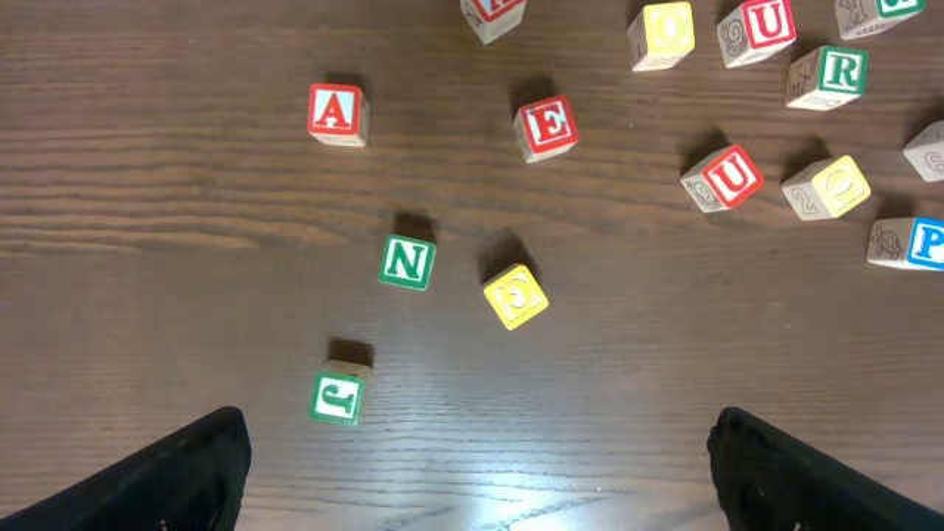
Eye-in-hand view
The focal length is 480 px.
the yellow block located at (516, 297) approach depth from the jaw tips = 18.3 centimeters
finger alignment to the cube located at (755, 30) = Right by 17.2 centimeters / up by 7.4 centimeters
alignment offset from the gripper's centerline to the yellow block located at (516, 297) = Right by 2.5 centimeters / down by 7.3 centimeters
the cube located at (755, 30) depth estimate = 29.1 centimeters
